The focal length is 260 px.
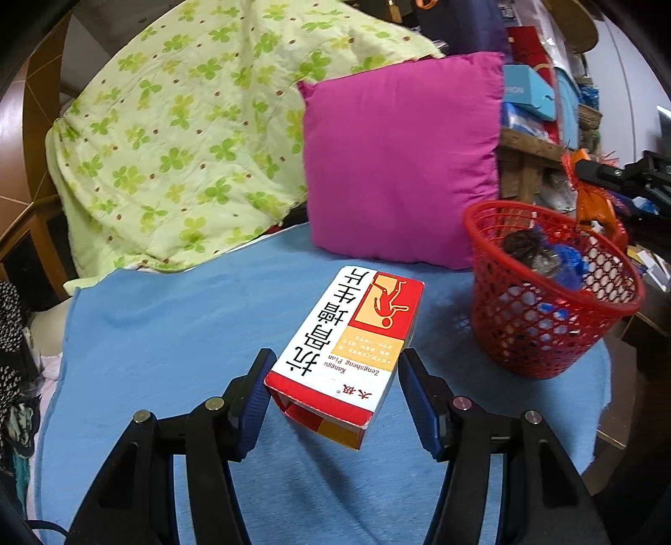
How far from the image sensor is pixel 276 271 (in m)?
0.504

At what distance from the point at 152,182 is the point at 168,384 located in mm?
777

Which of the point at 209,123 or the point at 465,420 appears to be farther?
the point at 209,123

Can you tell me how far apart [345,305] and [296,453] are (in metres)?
0.168

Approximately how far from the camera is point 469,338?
0.943 feet

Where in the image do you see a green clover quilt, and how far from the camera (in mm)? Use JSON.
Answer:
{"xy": [180, 138], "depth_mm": 702}

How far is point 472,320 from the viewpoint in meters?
0.298

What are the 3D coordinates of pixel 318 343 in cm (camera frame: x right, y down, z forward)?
(-0.7, 2.4, 11.1)

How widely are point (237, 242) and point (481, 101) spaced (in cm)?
74.3

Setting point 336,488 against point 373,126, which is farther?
point 373,126

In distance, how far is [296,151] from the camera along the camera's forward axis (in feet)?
2.320

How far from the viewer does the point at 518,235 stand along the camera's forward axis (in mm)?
248

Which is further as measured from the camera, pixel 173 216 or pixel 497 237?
pixel 173 216

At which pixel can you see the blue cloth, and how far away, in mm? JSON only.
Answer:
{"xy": [168, 336], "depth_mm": 384}

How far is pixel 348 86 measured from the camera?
1.154ft

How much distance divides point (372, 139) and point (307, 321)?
0.342 metres

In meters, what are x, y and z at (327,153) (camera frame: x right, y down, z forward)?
(-0.012, -0.235, 0.405)

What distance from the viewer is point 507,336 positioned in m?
0.217

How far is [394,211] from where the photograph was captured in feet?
1.240

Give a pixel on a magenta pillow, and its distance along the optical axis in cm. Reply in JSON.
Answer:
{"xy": [403, 164], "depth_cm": 33.7}

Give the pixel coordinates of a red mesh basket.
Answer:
(545,331)
